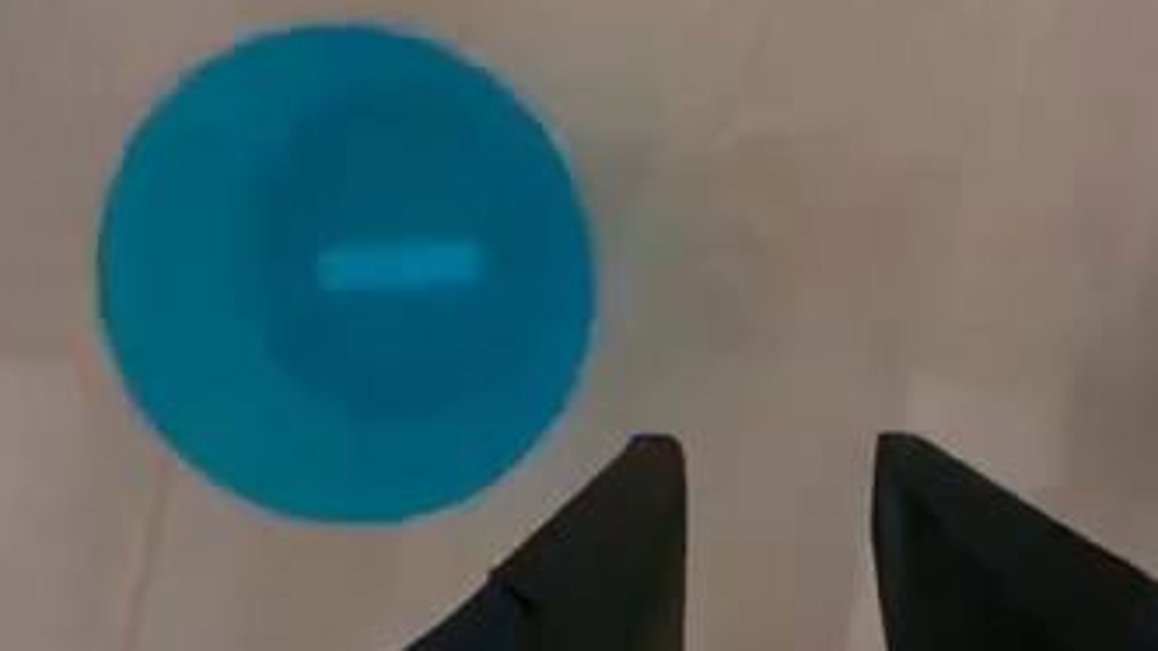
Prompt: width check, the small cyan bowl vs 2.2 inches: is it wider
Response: yes

